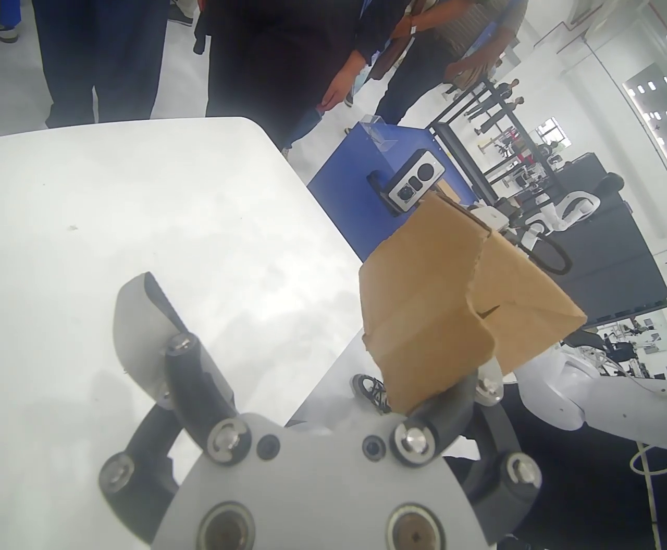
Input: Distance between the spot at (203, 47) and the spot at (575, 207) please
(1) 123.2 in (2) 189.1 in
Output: (1) 123.2 in
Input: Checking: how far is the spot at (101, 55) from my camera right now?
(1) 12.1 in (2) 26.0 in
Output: (2) 26.0 in
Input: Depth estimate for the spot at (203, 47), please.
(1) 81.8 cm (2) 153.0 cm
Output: (1) 81.8 cm
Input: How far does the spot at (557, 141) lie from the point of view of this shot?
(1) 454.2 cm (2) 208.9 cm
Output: (1) 454.2 cm
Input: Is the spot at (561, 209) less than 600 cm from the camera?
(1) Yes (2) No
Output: (1) Yes
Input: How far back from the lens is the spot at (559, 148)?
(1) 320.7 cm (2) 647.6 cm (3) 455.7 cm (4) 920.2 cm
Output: (3) 455.7 cm
